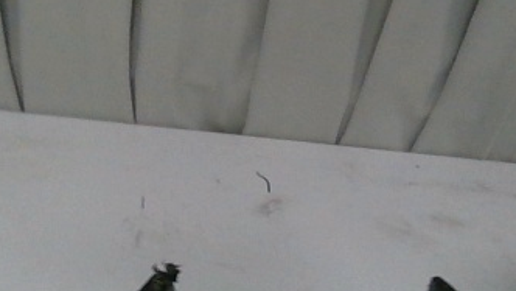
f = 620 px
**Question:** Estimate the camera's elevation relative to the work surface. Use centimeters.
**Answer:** 35.0

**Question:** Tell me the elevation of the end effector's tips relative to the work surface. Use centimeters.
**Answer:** 28.1

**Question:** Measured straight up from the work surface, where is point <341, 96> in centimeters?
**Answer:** 7.0

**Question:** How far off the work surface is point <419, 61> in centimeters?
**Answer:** 12.1

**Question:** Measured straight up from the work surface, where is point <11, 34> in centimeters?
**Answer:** 9.7

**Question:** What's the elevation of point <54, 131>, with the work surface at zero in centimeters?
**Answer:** 0.0

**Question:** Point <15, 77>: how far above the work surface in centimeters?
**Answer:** 4.6

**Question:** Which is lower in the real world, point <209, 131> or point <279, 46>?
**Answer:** point <209, 131>

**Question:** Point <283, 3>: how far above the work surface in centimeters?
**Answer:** 16.8

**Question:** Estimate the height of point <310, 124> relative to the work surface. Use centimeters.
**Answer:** 2.9

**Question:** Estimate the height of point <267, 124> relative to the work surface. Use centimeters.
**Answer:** 2.3

